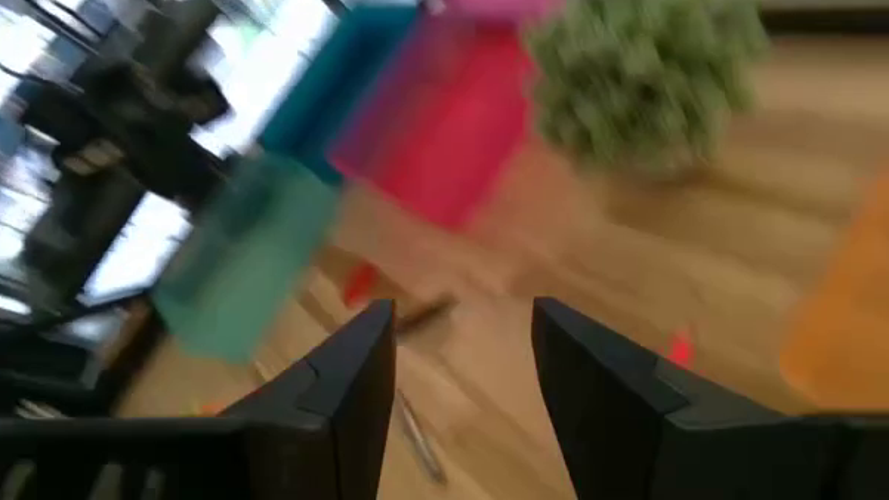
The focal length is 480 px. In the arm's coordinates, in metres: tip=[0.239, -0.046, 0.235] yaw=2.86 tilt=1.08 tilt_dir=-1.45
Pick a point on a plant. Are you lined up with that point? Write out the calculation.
Plant: pixel (644, 53)
Where the gripper would land if lowered vertically: (698, 460)
Offset right in the image: about 0.052 m (measured in the arm's xy plane; from this camera angle, the point appears left of the landing spot)
Offset up in the image: about 0.189 m
Image right, in the arm's axes = (cos(yaw), sin(yaw)) = (cos(2.86), sin(2.86)) = (-0.961, 0.278)
Image up, in the arm's axes = (-sin(yaw), cos(yaw)) = (-0.278, -0.961)
Move = offset right * image right + offset up * image up = 0.052 * (-0.961, 0.278) + 0.189 * (-0.278, -0.961) = (-0.103, -0.167) m
Target = tip + move = (0.239, -0.046) + (-0.103, -0.167) = (0.136, -0.213) m
Length of the move = sqrt((-0.103)^2 + (-0.167)^2) = 0.196 m
Lined up (within 0.02 m)? 0.196 >= 0.02, so no
